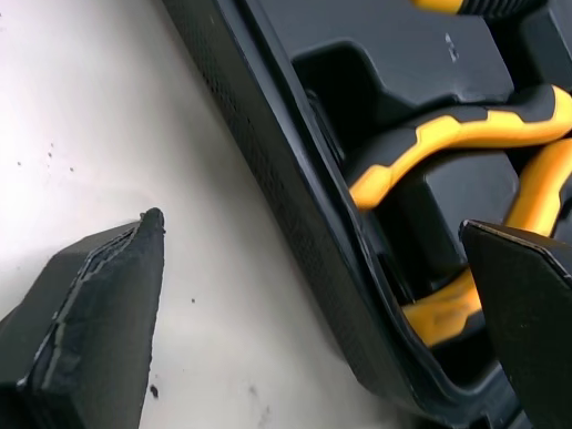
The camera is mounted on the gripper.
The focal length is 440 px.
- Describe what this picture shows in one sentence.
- A wrist camera view shows two dark gripper fingers over a black tool case holding yellow and black handled tools, set on a pale, speckled surface.
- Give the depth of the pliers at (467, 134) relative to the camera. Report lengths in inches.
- It's about 4.5 in away.
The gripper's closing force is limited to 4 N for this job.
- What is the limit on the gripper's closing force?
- 4 N
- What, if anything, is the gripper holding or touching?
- The gripper doesn't appear to be holding anything.
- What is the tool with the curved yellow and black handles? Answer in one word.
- Pliers
